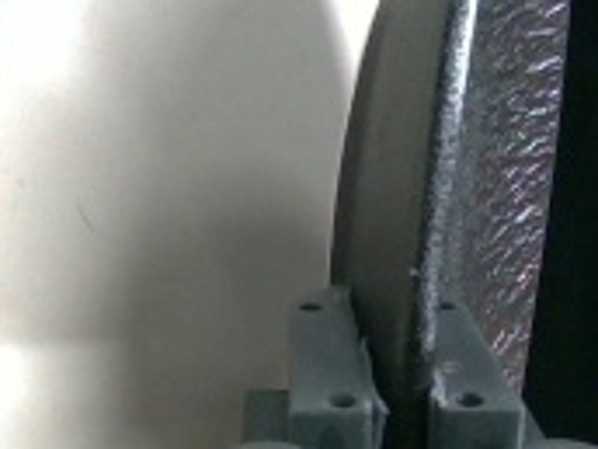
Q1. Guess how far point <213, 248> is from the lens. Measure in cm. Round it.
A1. 16

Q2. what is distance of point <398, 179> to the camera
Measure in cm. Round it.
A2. 9

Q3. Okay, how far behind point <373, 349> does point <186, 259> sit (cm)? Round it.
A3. 6

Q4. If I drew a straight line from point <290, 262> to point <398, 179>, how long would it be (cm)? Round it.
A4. 11

